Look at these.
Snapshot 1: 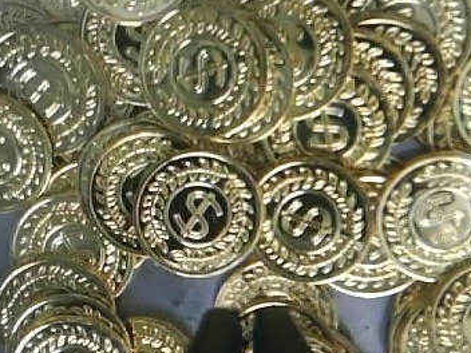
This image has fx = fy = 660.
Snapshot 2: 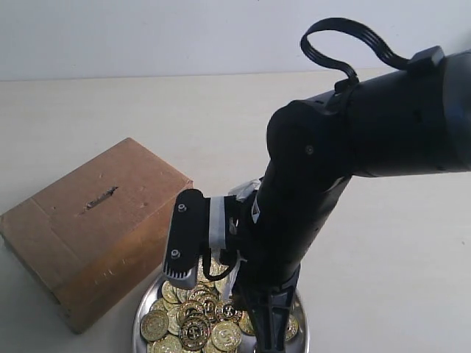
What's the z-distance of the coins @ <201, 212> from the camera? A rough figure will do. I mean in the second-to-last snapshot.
~16cm

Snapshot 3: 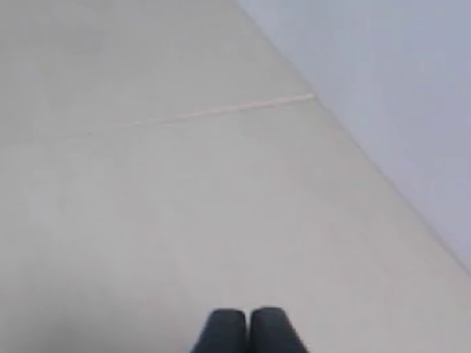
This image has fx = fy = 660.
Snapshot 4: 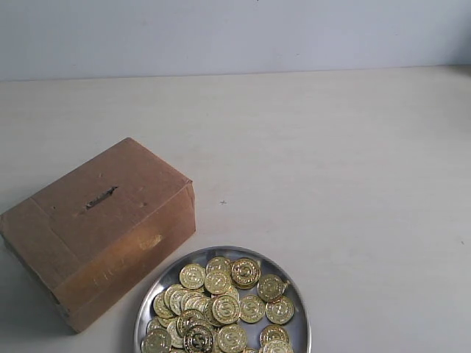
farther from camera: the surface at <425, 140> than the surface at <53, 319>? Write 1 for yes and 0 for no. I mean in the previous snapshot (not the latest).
1

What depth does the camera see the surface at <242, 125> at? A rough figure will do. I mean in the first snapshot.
~16cm

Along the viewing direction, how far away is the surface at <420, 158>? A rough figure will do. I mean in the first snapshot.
~16cm

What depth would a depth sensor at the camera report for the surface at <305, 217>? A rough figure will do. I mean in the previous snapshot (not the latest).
~80cm

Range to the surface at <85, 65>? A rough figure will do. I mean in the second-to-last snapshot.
~94cm

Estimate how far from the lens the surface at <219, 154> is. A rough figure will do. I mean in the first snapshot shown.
~16cm

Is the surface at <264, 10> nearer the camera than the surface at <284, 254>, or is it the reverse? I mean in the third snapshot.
The surface at <284, 254>

